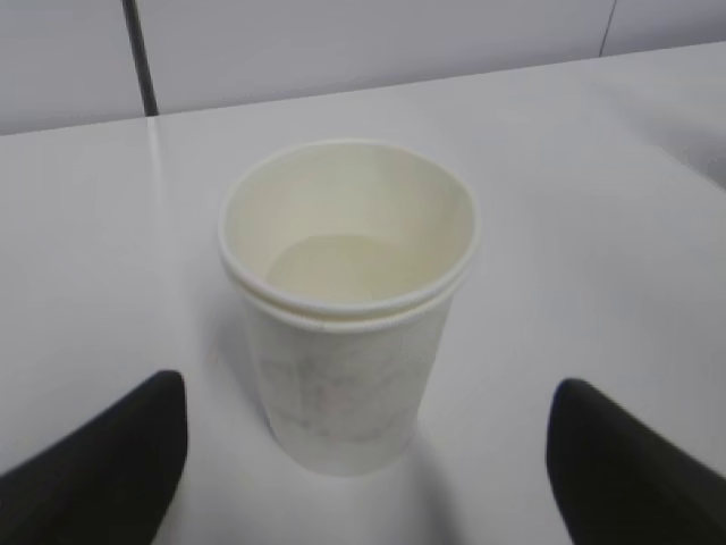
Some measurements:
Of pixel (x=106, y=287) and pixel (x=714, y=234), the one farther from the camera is pixel (x=714, y=234).
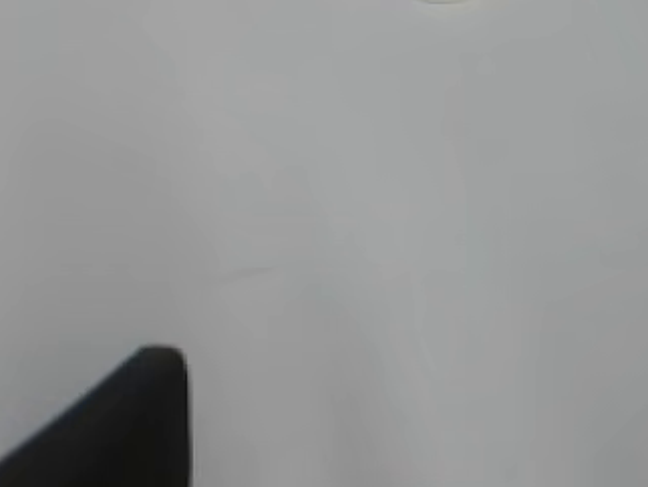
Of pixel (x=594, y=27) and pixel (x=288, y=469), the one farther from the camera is pixel (x=594, y=27).
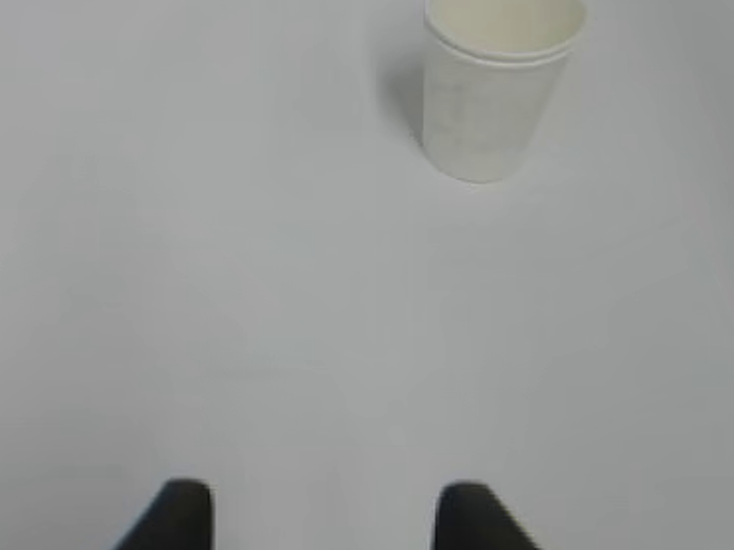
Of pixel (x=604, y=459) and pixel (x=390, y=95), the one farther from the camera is pixel (x=390, y=95).
